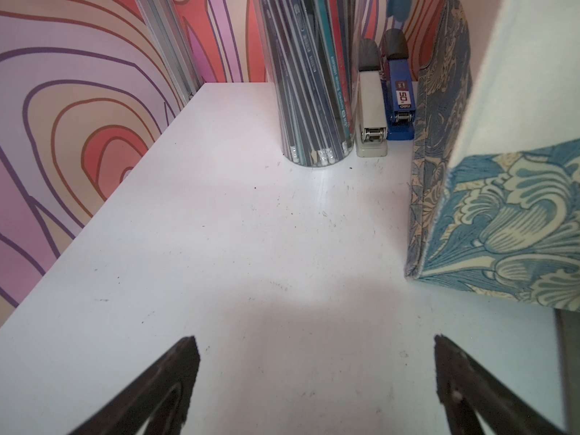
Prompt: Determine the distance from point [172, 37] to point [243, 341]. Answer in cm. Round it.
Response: 43 cm

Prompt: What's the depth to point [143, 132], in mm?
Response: 374 mm

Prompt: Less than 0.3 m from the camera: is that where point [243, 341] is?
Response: yes

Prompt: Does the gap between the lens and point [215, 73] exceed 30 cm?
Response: yes

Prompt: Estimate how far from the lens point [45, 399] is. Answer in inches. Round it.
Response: 7 in

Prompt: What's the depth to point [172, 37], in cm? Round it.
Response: 39 cm

